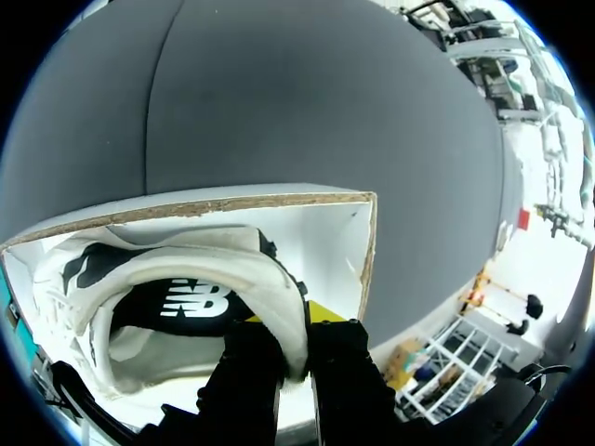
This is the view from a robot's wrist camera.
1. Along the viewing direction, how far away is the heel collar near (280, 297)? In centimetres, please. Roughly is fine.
I'd estimate 8 centimetres.
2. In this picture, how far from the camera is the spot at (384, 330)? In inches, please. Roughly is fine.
13 inches.
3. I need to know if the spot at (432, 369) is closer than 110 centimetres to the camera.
No.
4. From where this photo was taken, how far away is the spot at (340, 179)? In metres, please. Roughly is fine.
It's about 0.21 metres away.
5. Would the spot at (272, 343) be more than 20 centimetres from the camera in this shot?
No.
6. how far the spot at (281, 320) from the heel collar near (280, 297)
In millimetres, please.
That's roughly 10 millimetres.
